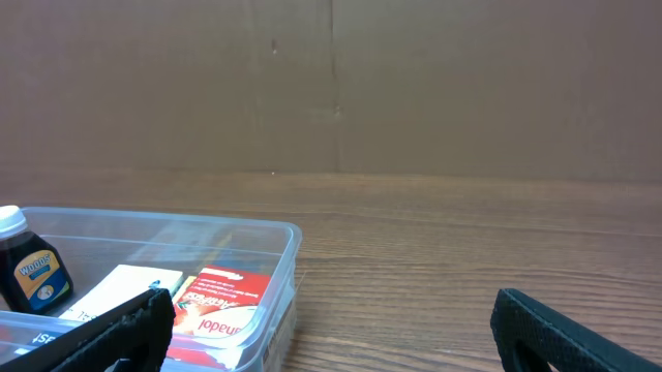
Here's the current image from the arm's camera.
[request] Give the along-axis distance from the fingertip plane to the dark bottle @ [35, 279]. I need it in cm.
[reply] 18.8
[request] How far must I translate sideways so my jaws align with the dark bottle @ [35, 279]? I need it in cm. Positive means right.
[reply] -29.2
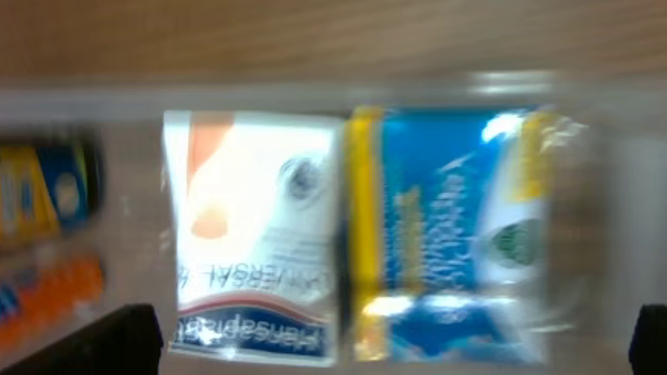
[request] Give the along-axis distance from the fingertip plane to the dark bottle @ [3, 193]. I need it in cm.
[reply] 10.4
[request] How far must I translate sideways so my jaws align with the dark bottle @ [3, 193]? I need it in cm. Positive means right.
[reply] -15.9
